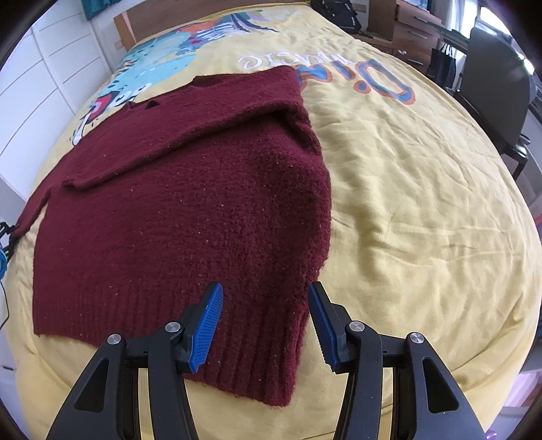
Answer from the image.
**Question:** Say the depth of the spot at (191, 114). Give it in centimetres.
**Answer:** approximately 25.0 centimetres

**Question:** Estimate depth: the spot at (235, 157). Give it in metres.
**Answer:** approximately 0.206 metres

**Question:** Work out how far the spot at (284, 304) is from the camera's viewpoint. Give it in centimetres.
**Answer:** approximately 13.9 centimetres

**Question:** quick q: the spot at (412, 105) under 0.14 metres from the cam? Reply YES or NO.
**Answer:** NO

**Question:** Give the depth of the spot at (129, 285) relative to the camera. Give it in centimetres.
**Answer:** approximately 16.1 centimetres

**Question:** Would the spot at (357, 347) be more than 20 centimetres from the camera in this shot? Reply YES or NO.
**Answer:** NO

